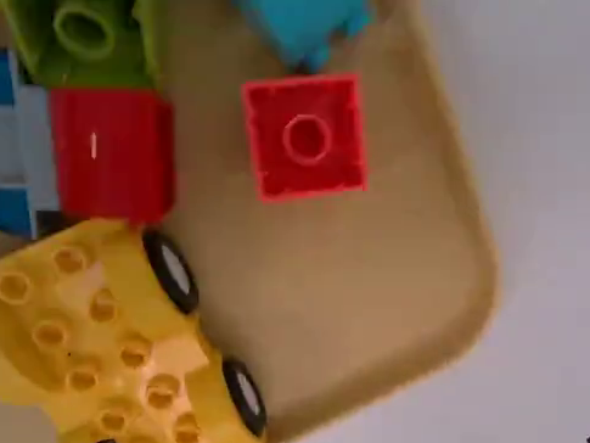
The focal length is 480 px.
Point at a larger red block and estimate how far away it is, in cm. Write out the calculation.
Pixel: (113, 153)
Edge pixels: (110, 89), (110, 217)
Apparent size = 217 - 89 = 128 px
Actual size ≈ 3.2 cm
Distance from the camera = focal length × actual size / apparent size = 480 × 3.2 / 128 = 12.0 cm
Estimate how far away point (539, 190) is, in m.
0.18
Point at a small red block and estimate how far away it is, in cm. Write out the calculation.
Pixel: (305, 139)
Edge pixels: (298, 78), (312, 194)
Apparent size = √((312 - 298)² + (194 - 78)²) = 117 px
Actual size ≈ 3.1 cm
Distance from the camera = focal length × actual size / apparent size = 480 × 3.1 / 117 = 12.7 cm
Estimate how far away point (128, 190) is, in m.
0.12
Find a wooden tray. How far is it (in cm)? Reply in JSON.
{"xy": [375, 270], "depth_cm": 17.2}
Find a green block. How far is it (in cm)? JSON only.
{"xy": [86, 34], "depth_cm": 11.9}
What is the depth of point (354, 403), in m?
0.19
